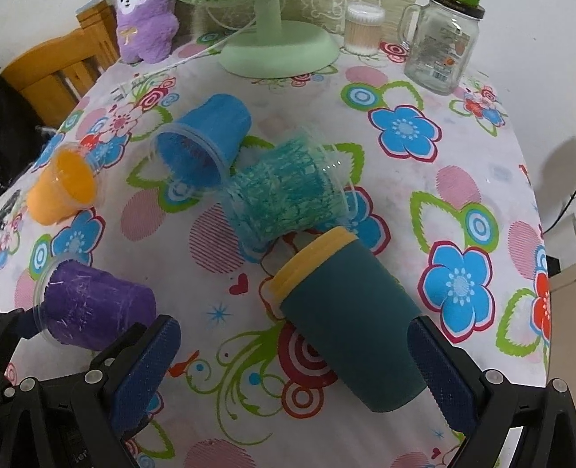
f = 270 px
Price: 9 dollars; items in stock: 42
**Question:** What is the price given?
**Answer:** The price is 9 dollars.

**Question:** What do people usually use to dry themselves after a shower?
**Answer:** A towel

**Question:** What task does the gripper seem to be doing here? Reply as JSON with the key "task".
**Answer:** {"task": "picking up or handling items on a table"}

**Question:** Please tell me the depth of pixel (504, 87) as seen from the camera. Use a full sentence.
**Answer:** The range from the camera to pixel (504, 87) is 34 centimeters.

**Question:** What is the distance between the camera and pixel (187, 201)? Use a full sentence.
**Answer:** The depth of pixel (187, 201) is 24 centimeters.

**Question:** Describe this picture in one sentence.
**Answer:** Several colorful cup-like objects lie on their sides on a floral tablecloth, with dark gripper fingers reaching in from the bottom.

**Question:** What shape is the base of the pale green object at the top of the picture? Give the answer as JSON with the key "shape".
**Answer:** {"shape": "round"}

